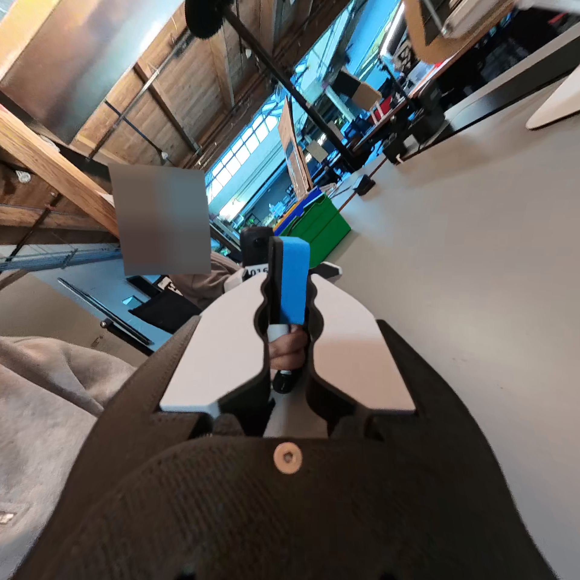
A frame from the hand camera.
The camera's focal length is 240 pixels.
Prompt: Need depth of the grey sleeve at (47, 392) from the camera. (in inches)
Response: About 10.7 in

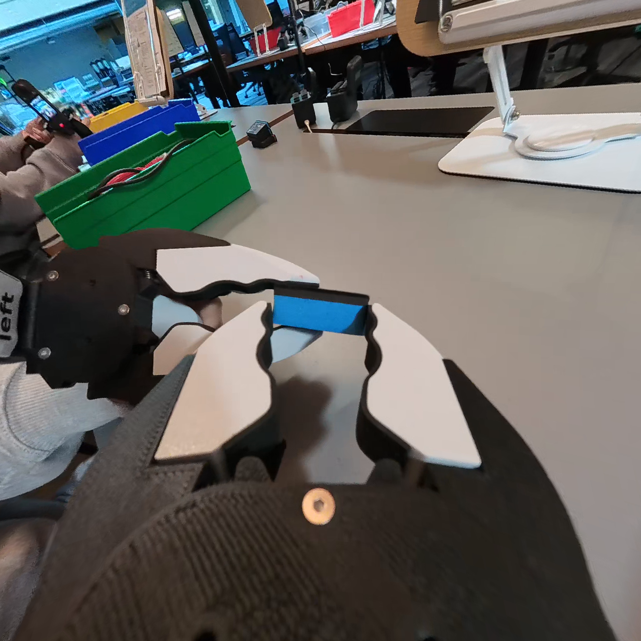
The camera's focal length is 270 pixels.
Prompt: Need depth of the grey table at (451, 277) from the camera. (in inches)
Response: About 9.5 in

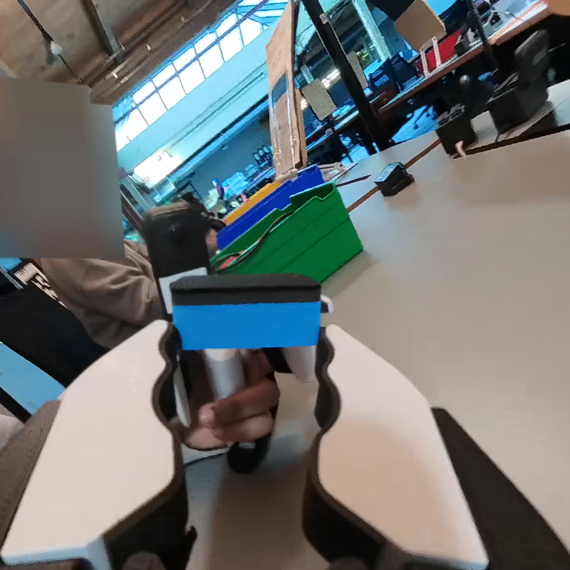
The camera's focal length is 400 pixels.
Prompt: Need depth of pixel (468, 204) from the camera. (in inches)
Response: About 19.9 in

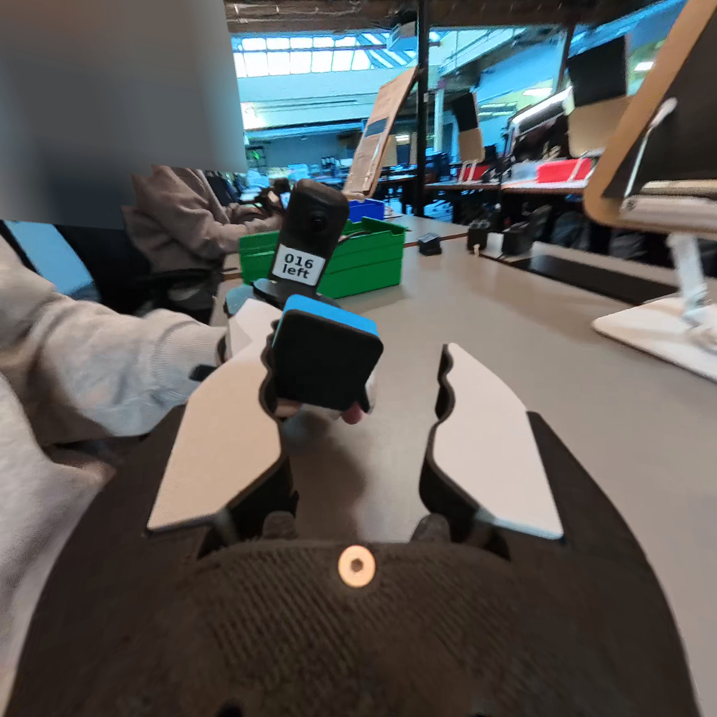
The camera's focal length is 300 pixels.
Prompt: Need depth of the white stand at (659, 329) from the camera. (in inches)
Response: About 13.8 in

